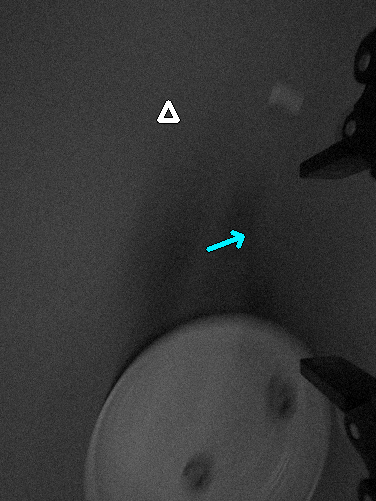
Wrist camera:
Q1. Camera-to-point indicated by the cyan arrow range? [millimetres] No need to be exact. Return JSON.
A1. {"value_mm": 268}

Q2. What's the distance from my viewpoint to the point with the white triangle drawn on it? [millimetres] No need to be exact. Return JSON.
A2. {"value_mm": 250}

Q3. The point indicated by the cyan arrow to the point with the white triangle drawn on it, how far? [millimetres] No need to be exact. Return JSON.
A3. {"value_mm": 123}

